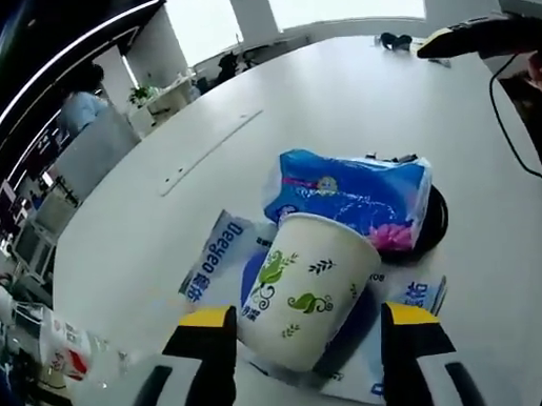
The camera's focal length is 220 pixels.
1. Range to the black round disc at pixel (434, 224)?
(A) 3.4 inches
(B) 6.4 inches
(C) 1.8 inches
B
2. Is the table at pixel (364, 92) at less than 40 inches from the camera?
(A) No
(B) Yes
B
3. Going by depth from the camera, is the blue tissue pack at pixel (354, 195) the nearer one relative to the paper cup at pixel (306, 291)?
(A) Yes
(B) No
B
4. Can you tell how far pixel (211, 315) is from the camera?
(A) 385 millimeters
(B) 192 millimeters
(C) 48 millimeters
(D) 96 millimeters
D
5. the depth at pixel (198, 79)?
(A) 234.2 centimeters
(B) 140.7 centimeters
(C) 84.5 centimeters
A
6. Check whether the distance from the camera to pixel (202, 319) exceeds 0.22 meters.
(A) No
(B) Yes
A
